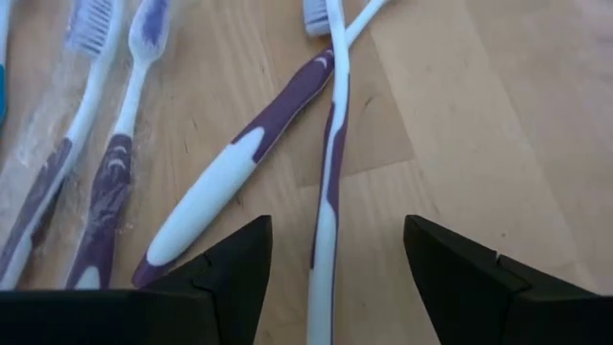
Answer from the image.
The actual distance between pixel 285,182 and pixel 147,140 is close to 2.3 in.
The segment joining pixel 114,114 and pixel 381,187 has a length of 4.5 in.
The camera sees pixel 420,113 at a depth of 5.0 in.
